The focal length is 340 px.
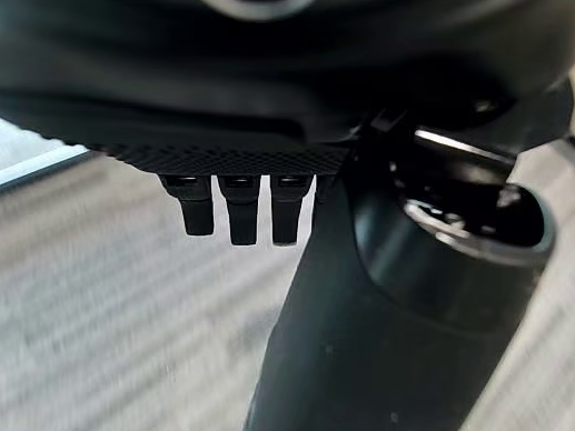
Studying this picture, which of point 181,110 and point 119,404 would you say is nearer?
point 181,110

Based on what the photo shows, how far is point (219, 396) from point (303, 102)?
558 mm

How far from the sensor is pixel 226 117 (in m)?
0.064

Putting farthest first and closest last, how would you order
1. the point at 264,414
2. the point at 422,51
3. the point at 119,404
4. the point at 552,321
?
the point at 552,321 → the point at 119,404 → the point at 264,414 → the point at 422,51

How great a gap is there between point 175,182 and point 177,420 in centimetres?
51.3

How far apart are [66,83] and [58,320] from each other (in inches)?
23.52

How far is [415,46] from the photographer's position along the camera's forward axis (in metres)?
0.052

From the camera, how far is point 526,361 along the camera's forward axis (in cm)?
67.0

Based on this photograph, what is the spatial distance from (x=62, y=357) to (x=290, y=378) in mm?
575

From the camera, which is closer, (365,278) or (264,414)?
(365,278)

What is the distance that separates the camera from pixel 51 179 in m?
0.586

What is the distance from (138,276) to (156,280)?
30 mm

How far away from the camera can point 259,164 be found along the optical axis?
0.086 m

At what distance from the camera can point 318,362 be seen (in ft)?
0.237

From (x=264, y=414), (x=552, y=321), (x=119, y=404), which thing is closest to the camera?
(x=264, y=414)

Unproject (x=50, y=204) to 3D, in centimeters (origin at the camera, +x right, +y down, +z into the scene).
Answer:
(-40.9, -1.8, 57.4)

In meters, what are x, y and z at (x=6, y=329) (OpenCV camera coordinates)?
(-0.429, 0.174, 0.507)

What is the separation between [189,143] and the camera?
74mm

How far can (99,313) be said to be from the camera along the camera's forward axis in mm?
535

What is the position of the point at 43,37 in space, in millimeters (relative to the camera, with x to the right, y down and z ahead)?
(-35, -26, 48)

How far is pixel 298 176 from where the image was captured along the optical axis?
12.0 cm

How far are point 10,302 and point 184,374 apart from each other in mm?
294

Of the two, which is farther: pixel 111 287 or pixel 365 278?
pixel 111 287
